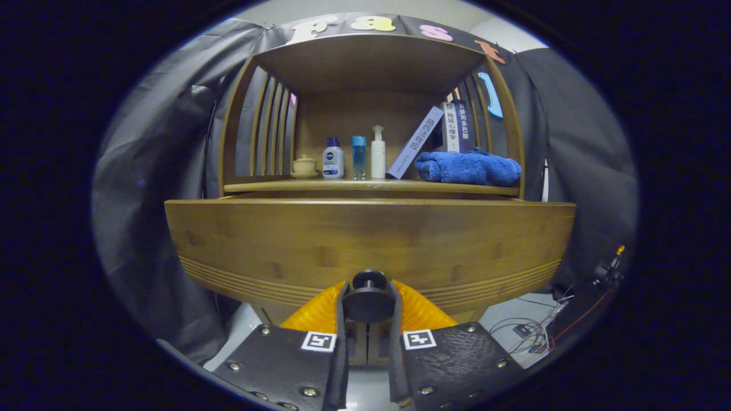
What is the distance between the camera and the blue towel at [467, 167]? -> 254 mm
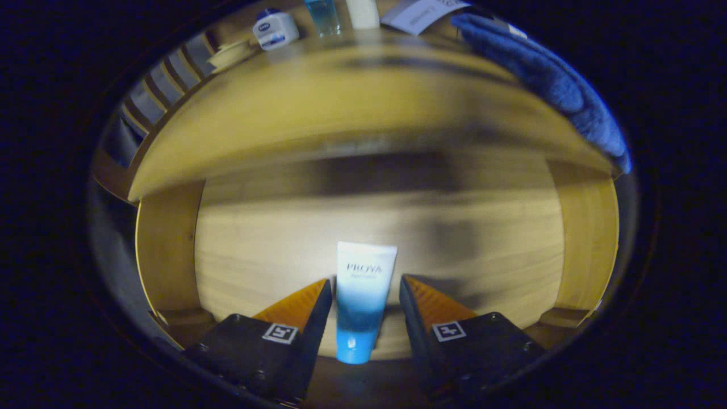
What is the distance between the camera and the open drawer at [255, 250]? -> 164 mm
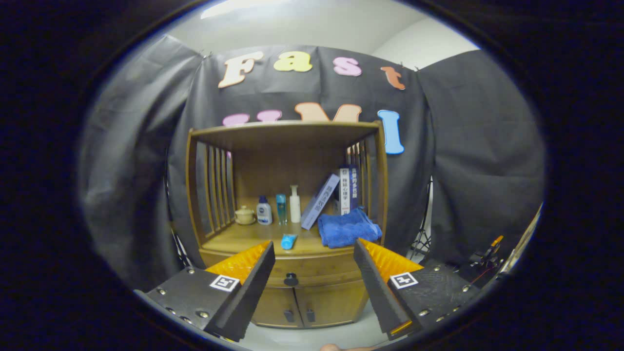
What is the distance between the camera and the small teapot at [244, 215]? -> 606 mm
